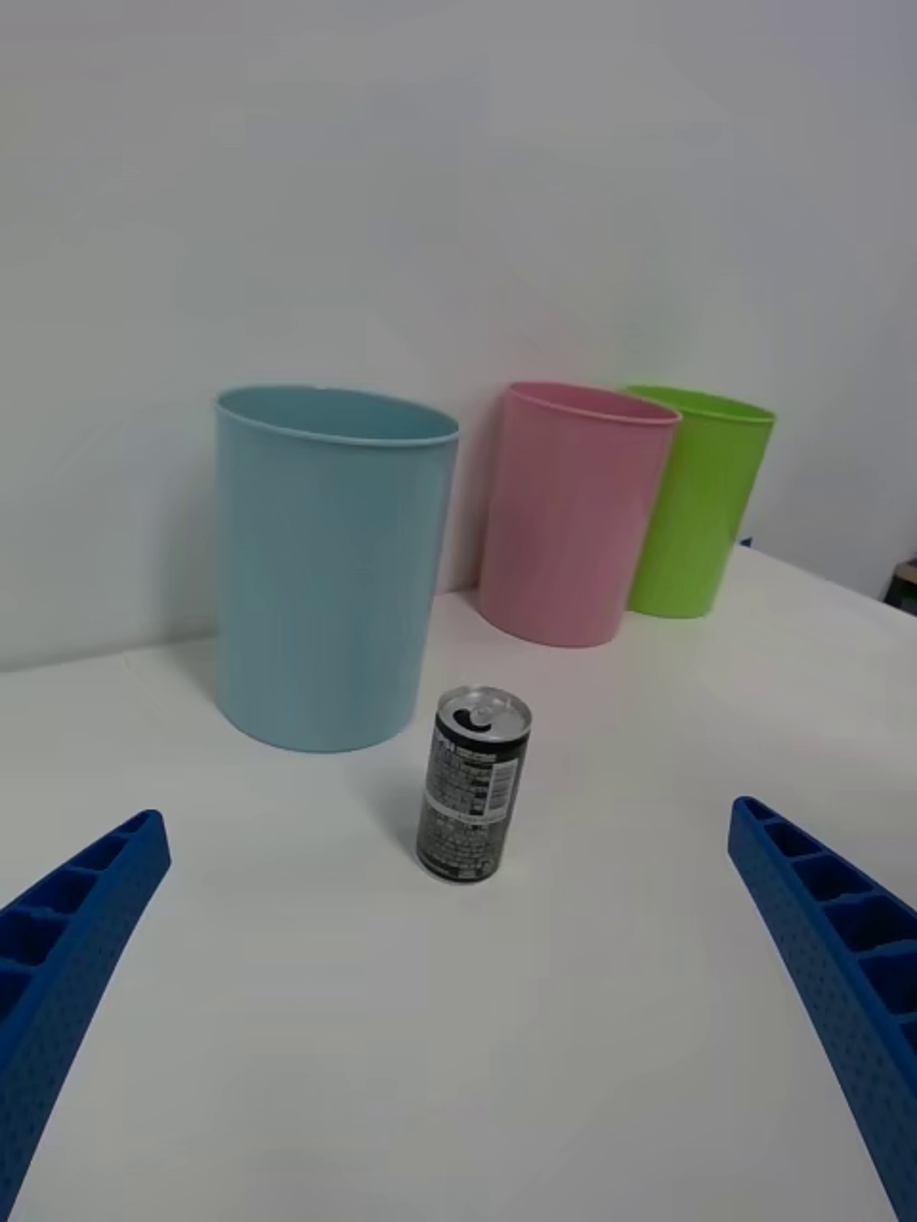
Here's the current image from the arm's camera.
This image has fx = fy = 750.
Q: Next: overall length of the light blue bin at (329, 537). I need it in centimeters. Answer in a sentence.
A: It's 27 centimetres long.
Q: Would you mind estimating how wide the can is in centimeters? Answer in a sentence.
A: It measures about 5 centimetres.
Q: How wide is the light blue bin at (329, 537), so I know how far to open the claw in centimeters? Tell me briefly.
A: 15 centimetres wide.
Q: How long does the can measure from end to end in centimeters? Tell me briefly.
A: Maybe 11 centimetres.
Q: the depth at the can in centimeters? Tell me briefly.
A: Depth: 39 centimetres.
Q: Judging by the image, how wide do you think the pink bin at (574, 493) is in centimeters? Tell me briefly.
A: The pink bin at (574, 493): about 14 centimetres.
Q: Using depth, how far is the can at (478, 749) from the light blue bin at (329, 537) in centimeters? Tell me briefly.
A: About 16 centimetres.
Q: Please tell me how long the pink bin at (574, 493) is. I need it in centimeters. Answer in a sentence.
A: It measures roughly 27 centimetres.
